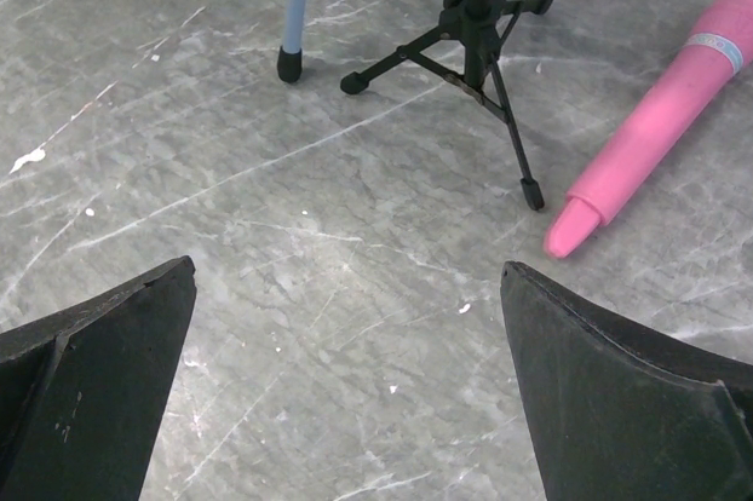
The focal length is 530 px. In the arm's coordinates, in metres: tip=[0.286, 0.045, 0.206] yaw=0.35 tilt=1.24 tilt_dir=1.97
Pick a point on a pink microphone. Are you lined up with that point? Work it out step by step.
Pink microphone: at (737, 26)
Where the gripper would land if it went straight down: (403, 349)
Gap right in the image ≈ 0.223 m
Gap up in the image ≈ 0.190 m
Image right, in the arm's axes = (cos(yaw), sin(yaw)) = (cos(0.35), sin(0.35)) = (0.939, 0.343)
Image up, in the arm's axes = (-sin(yaw), cos(yaw)) = (-0.343, 0.939)
Move = gap right · image right + gap up · image up = 0.223 · (0.939, 0.343) + 0.190 · (-0.343, 0.939) = (0.144, 0.255) m
Goal = tip + move = (0.286, 0.045) + (0.144, 0.255) = (0.430, 0.300) m
Distance to move = √(0.144² + 0.255²) = 0.293 m
Lined up (within 0.02 m)? 0.293 ≥ 0.02, so no
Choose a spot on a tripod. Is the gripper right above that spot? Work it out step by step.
Tripod: at (477, 5)
Where the gripper would land if it went straight down: (403, 349)
Gap right in the image ≈ 0.055 m
Gap up in the image ≈ 0.171 m
Image right, in the arm's axes = (cos(yaw), sin(yaw)) = (cos(0.35), sin(0.35)) = (0.939, 0.343)
Image up, in the arm's axes = (-sin(yaw), cos(yaw)) = (-0.343, 0.939)
Move = gap right · image right + gap up · image up = 0.055 · (0.939, 0.343) + 0.171 · (-0.343, 0.939) = (-0.007, 0.179) m
Goal = tip + move = (0.286, 0.045) + (-0.007, 0.179) = (0.279, 0.224) m
Distance to move = √((-0.007)² + 0.179²) = 0.179 m
Lined up (within 0.02 m)? 0.179 ≥ 0.02, so no
